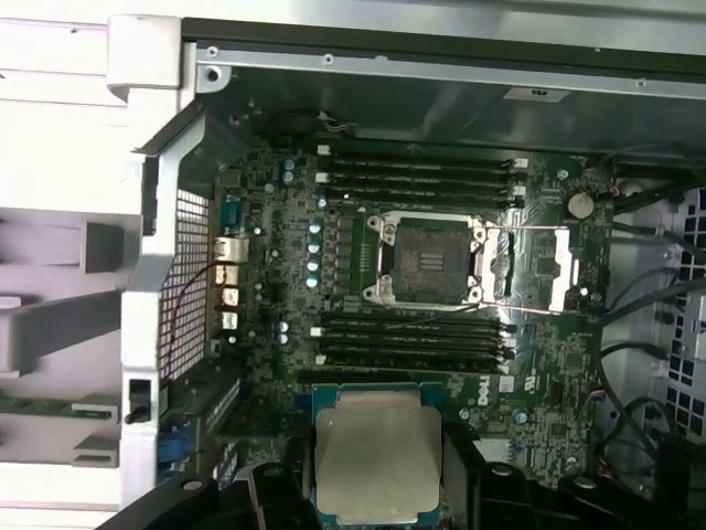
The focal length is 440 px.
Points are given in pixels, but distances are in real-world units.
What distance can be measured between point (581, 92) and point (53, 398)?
0.426m

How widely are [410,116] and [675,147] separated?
0.639 ft

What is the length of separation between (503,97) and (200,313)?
9.15 inches

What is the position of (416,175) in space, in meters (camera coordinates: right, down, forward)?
(0.050, -0.074, 0.340)

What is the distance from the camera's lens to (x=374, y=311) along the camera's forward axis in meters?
0.346

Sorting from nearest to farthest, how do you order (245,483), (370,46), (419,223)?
(245,483)
(370,46)
(419,223)

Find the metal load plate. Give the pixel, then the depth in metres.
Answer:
(537, 266), 0.348 metres

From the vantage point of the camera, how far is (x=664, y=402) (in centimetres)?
36.3

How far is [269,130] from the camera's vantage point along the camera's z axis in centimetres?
32.8

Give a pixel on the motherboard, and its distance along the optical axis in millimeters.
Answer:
(528, 364), 352 millimeters

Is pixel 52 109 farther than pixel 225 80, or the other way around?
pixel 52 109

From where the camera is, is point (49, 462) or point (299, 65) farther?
point (49, 462)

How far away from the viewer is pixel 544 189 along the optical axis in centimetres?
34.4

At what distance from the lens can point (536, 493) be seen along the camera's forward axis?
10.4 centimetres

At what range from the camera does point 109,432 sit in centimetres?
35.6

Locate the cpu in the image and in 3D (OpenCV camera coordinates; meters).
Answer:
(378, 456), at (0.009, 0.062, 0.144)

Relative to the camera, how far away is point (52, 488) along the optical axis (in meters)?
0.367

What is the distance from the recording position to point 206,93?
0.191 meters

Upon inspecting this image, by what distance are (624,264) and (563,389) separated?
0.117 meters

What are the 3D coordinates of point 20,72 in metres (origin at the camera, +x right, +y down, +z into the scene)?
(-0.267, -0.159, 0.346)
